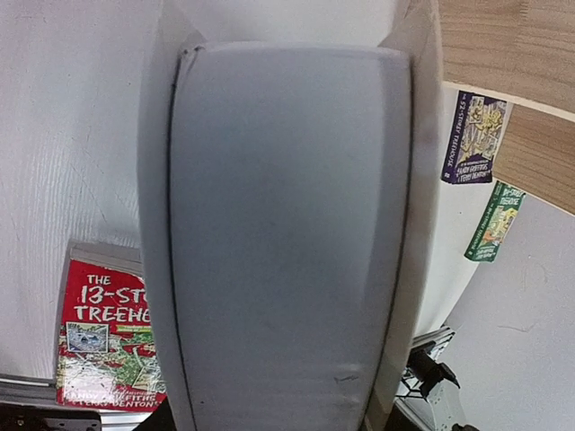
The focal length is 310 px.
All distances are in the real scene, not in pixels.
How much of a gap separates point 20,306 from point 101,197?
0.131 meters

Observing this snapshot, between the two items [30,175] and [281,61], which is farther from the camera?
[30,175]

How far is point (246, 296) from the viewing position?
6.2cm

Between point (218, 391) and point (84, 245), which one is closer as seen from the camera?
point (218, 391)

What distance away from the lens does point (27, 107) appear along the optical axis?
148 mm

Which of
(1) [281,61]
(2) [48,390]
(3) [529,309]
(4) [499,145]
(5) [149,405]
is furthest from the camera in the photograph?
(3) [529,309]

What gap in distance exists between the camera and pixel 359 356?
6.6 centimetres

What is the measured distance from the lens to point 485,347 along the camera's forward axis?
666 mm

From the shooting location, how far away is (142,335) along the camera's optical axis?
9.68 inches

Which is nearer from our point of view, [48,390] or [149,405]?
[48,390]

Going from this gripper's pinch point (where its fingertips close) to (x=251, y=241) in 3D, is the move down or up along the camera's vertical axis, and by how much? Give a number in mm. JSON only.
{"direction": "up", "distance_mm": 46}

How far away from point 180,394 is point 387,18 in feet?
1.096

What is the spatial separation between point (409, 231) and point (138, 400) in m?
0.353

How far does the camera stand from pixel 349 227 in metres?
0.060

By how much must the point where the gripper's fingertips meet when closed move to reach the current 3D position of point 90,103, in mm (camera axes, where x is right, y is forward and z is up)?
(-127, 78, 125)

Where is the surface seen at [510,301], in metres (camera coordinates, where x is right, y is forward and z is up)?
(0.618, 0.632, -0.243)

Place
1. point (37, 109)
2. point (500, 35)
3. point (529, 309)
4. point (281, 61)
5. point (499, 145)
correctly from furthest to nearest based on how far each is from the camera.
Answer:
1. point (529, 309)
2. point (499, 145)
3. point (500, 35)
4. point (37, 109)
5. point (281, 61)

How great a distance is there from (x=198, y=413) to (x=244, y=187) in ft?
0.181

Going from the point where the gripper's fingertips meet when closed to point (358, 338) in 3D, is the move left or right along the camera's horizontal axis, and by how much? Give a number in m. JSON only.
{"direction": "right", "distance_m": 0.018}

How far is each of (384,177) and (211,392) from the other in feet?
0.212

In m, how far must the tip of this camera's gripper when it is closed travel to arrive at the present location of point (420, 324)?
0.661

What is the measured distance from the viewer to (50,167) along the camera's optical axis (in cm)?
17.3

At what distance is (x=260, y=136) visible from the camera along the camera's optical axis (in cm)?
5.7

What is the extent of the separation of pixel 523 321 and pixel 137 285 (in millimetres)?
871

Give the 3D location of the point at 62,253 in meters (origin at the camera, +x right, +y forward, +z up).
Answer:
(-0.171, 0.198, -0.034)

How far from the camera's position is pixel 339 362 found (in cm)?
6.6

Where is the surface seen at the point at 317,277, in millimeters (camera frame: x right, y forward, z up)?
(8, 62, -14)
